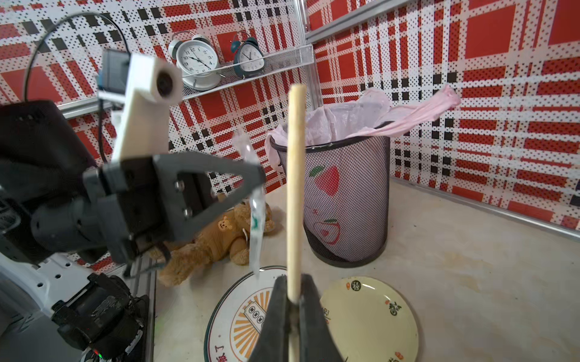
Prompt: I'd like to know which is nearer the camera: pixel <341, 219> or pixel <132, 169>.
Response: pixel <132, 169>

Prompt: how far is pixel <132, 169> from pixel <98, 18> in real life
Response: 24.1 in

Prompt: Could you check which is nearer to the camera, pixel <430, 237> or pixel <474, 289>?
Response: pixel <474, 289>

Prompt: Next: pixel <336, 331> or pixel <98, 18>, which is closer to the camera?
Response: pixel <336, 331>

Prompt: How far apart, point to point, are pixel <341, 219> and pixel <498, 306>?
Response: 10.4 in

